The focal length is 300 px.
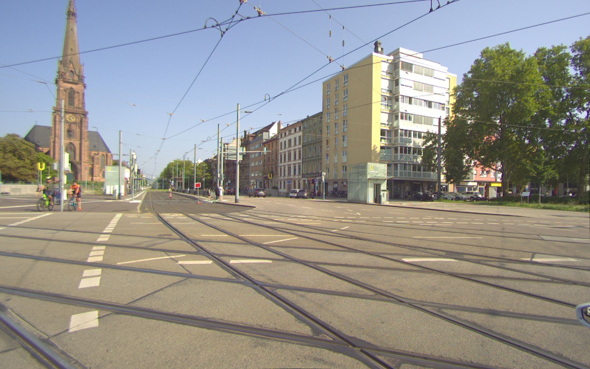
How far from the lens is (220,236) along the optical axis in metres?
8.95

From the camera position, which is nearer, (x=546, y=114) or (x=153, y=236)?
(x=153, y=236)

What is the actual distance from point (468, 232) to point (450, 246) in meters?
3.22

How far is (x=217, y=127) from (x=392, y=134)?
95.2ft

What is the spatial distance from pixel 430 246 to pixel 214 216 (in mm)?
10440

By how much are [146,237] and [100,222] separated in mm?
4795

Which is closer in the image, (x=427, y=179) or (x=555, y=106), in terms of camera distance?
(x=555, y=106)

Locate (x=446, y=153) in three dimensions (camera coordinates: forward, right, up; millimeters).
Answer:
(41145, 20327, 4329)

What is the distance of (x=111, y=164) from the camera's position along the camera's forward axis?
47.3 meters

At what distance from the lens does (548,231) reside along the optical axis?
11015 mm

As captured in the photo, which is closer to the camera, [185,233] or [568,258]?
[568,258]

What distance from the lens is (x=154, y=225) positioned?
11.4 metres

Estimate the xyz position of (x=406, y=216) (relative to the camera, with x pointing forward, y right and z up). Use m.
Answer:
(15.34, 5.54, -1.47)

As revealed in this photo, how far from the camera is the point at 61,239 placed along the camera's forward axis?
7.97 m

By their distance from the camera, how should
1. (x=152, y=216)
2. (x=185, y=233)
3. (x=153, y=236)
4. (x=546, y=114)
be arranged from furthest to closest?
1. (x=546, y=114)
2. (x=152, y=216)
3. (x=185, y=233)
4. (x=153, y=236)

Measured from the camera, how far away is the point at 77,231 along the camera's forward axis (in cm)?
933

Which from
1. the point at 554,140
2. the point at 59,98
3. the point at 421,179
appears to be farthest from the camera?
the point at 421,179

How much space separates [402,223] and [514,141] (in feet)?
122

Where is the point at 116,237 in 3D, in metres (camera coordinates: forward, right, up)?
(8.43, -5.02, -1.36)

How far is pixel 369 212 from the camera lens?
17819mm

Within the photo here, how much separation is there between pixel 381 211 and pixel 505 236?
9.29 m

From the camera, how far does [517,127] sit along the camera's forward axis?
4003 centimetres

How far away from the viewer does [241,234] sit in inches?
362
